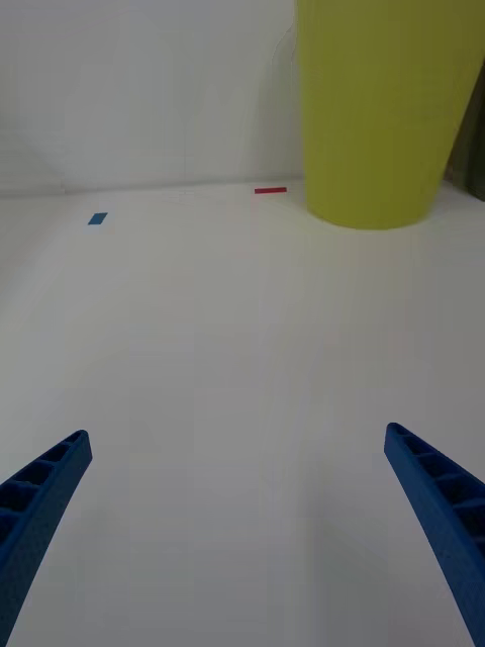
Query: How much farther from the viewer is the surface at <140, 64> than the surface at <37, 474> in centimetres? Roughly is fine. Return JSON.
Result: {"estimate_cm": 37}
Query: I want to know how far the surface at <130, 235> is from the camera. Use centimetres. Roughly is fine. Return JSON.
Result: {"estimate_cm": 49}
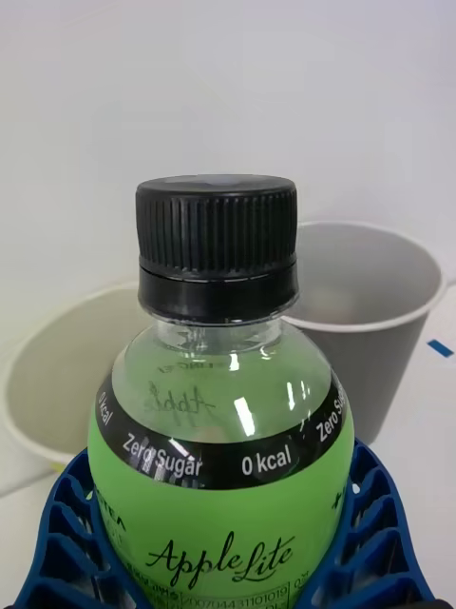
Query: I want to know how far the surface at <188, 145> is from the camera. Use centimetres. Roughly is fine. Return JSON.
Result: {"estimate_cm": 36}
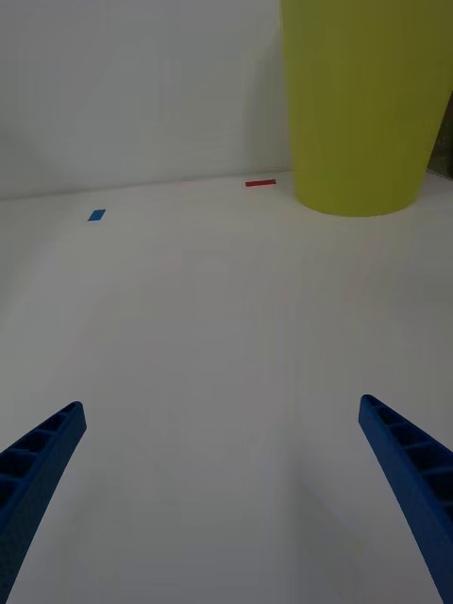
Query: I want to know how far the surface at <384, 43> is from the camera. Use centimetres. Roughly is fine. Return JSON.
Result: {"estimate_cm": 33}
